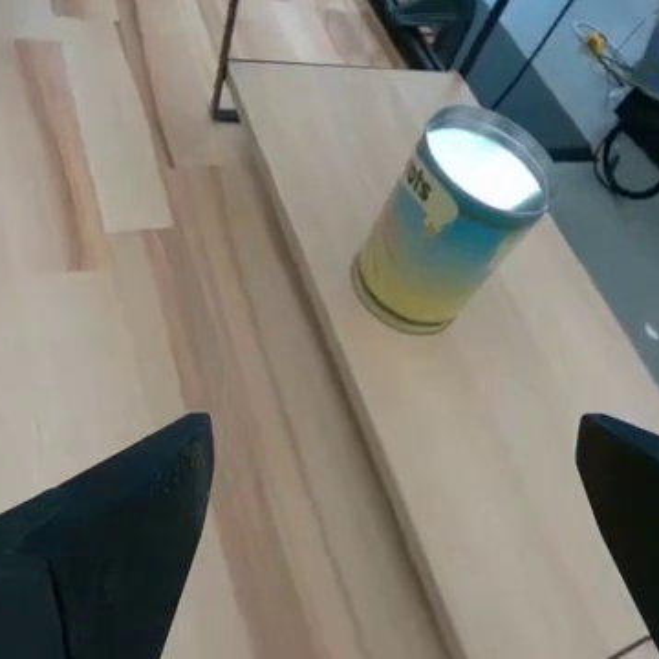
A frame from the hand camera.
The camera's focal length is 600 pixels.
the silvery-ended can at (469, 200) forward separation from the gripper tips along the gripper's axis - 16.0 centimeters
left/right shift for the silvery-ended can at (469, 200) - Right 4.1 centimeters
